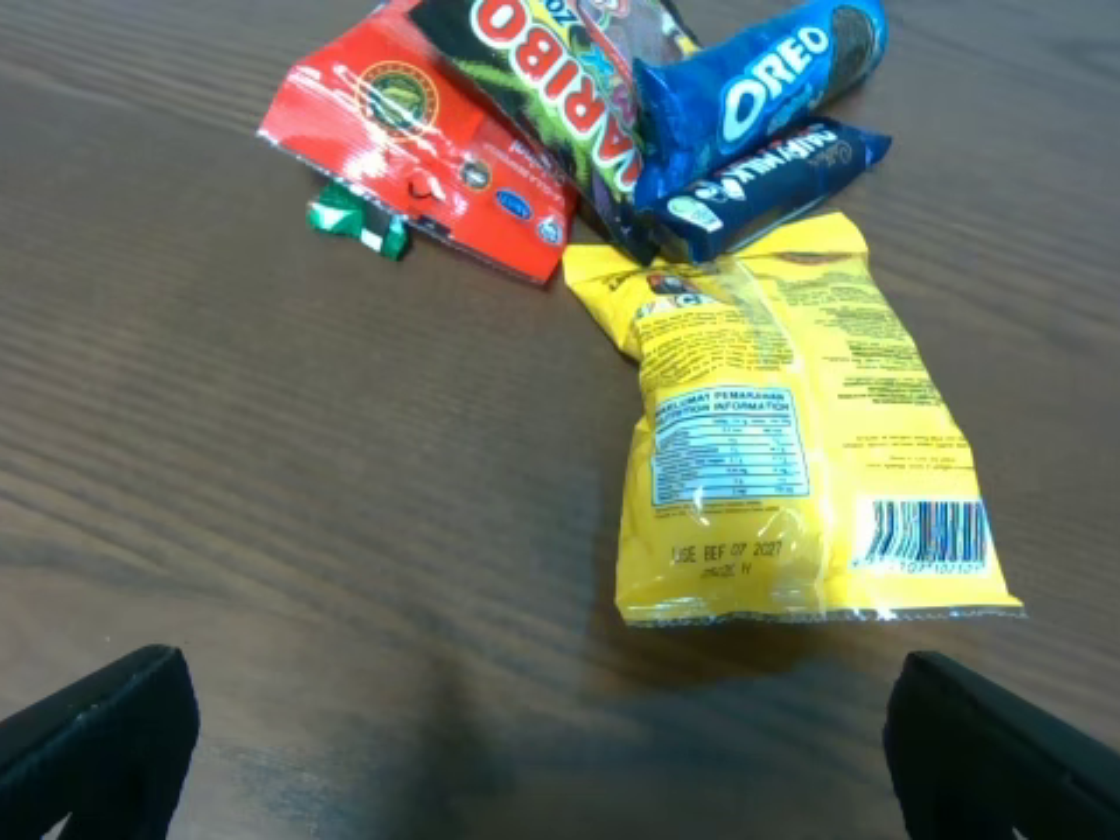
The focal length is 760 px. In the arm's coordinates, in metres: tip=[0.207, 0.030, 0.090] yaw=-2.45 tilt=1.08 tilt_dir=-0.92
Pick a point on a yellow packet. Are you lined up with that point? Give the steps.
Yellow packet: at (806, 512)
Going straight down, the gripper lands at: (488, 818)
Gap right in the image ≈ 0.075 m
Gap up in the image ≈ 0.066 m
Image right, in the arm's axes = (cos(yaw), sin(yaw)) = (cos(-2.45), sin(-2.45)) = (-0.770, -0.638)
Image up, in the arm's axes = (-sin(yaw), cos(yaw)) = (0.638, -0.770)
Move = gap right × image right + gap up × image up = 0.075 × (-0.770, -0.638) + 0.066 × (0.638, -0.770) = (-0.016, -0.099) m
Target = tip + move = (0.207, 0.030) + (-0.016, -0.099) = (0.191, -0.069) m
Length of the move = √((-0.016)² + (-0.099)²) = 0.100 m
Lined up (within 0.02 m)? 0.100 ≥ 0.02, so no
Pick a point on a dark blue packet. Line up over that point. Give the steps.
Dark blue packet: at (775, 185)
Going straight down, the gripper lands at: (488, 818)
Gap right in the image ≈ 0.098 m
Gap up in the image ≈ 0.215 m
Image right, in the arm's axes = (cos(yaw), sin(yaw)) = (cos(-2.45), sin(-2.45)) = (-0.770, -0.638)
Image up, in the arm's axes = (-sin(yaw), cos(yaw)) = (0.638, -0.770)
Move = gap right × image right + gap up × image up = 0.098 × (-0.770, -0.638) + 0.215 × (0.638, -0.770) = (0.062, -0.228) m
Target = tip + move = (0.207, 0.030) + (0.062, -0.228) = (0.269, -0.198) m
Length of the move = √(0.062² + (-0.228)²) = 0.236 m
Lined up before the move (within 0.02 m)? 0.236 ≥ 0.02, so no
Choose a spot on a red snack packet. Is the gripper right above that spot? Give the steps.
Red snack packet: at (376, 117)
Going straight down, the gripper lands at: (488, 818)
Gap right in the image ≈ -0.051 m
Gap up in the image ≈ 0.211 m
Image right, in the arm's axes = (cos(yaw), sin(yaw)) = (cos(-2.45), sin(-2.45)) = (-0.770, -0.638)
Image up, in the arm's axes = (-sin(yaw), cos(yaw)) = (0.638, -0.770)
Move = gap right × image right + gap up × image up = -0.051 × (-0.770, -0.638) + 0.211 × (0.638, -0.770) = (0.174, -0.130) m
Target = tip + move = (0.207, 0.030) + (0.174, -0.130) = (0.381, -0.100) m
Length of the move = √(0.174² + (-0.130)²) = 0.217 m
Lined up (within 0.02 m)? 0.217 ≥ 0.02, so no
